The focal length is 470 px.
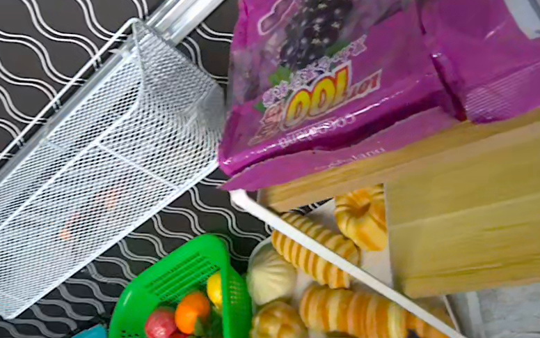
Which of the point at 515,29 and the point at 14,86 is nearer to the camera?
the point at 515,29

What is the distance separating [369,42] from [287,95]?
2.14 inches

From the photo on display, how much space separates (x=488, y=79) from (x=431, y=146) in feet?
0.18

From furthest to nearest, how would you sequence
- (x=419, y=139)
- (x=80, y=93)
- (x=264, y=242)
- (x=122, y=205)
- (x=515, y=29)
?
(x=264, y=242), (x=80, y=93), (x=122, y=205), (x=419, y=139), (x=515, y=29)

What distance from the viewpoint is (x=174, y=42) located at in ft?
1.47

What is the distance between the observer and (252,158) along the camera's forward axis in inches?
10.39

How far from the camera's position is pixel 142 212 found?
0.47 m

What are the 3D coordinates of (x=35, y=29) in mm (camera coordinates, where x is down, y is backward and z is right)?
(-139, -462, -251)

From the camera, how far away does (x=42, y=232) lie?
46.9 centimetres

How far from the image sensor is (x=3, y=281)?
0.52 metres

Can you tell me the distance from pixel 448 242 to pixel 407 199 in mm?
55

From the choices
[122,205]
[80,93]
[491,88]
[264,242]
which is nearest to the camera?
[491,88]

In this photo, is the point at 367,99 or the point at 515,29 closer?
the point at 515,29

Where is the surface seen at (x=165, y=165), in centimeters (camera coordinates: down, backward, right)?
(-0.5, -42.3, -9.7)

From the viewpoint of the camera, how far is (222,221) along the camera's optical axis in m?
0.73

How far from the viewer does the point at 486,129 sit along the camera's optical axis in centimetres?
24.0

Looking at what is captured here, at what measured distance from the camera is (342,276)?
631 millimetres

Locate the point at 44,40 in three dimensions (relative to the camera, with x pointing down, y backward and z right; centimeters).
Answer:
(-13.1, -47.2, -24.6)

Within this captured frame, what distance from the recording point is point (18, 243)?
1.561 feet

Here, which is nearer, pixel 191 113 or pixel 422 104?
pixel 422 104

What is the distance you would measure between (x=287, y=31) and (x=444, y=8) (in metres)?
0.11

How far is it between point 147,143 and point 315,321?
348mm

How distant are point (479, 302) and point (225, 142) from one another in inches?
15.44
